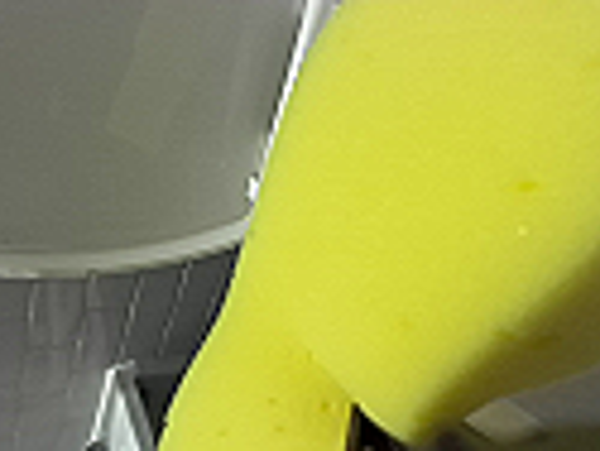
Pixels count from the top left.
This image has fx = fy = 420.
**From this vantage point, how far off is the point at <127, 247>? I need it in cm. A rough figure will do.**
~35 cm

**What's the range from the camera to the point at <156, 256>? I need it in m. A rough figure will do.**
~0.36 m

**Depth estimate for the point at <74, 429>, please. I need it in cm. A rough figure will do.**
~91 cm

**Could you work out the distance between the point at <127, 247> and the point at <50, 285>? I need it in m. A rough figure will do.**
~0.42 m

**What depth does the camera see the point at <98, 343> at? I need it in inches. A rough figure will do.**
~32 in

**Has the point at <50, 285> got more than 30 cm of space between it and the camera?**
yes

